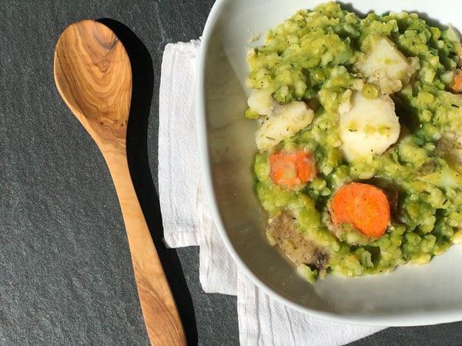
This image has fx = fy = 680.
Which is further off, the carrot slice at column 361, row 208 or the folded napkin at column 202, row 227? The folded napkin is deeper.
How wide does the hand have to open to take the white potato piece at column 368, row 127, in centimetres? Around 2.6 centimetres, I'd say.
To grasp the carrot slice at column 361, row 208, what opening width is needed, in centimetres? That'd be about 2.8 centimetres.
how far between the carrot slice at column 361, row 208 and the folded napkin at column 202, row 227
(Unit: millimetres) 103 millimetres
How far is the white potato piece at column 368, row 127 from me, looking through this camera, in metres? Somewhere near 0.306 metres.
